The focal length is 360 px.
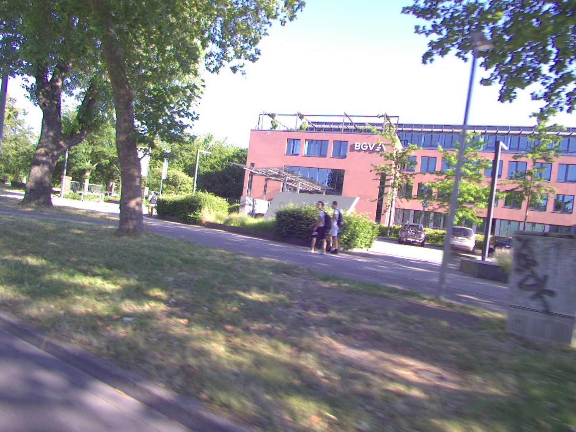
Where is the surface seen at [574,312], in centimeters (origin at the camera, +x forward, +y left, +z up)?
(413, -351, -114)

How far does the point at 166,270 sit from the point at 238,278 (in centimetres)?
153

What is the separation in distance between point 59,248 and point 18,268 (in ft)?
6.68

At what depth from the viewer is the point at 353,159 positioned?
47.2m

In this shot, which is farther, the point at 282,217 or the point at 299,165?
the point at 299,165

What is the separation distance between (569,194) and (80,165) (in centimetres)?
5775

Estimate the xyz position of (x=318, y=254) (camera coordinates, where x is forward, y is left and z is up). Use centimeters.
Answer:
(1228, -107, -128)

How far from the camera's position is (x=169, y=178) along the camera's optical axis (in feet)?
140

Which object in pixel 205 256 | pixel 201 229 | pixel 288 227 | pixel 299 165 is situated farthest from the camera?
pixel 299 165

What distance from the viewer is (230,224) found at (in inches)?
717

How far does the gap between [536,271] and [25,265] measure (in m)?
8.05

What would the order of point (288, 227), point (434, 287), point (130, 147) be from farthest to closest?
point (288, 227) > point (130, 147) > point (434, 287)

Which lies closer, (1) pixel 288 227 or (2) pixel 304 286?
(2) pixel 304 286

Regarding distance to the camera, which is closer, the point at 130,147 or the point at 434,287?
the point at 434,287

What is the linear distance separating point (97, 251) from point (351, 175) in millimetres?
41307

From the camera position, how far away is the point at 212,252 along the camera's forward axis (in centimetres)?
953

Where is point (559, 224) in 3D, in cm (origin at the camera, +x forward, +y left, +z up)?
(4284, -3429, -101)

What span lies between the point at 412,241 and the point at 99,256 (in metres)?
21.0

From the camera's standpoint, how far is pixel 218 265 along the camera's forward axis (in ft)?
25.5

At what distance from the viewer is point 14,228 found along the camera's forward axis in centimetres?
1099

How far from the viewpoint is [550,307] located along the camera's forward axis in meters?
4.24

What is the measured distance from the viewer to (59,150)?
61.8ft

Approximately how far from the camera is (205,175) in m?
67.4
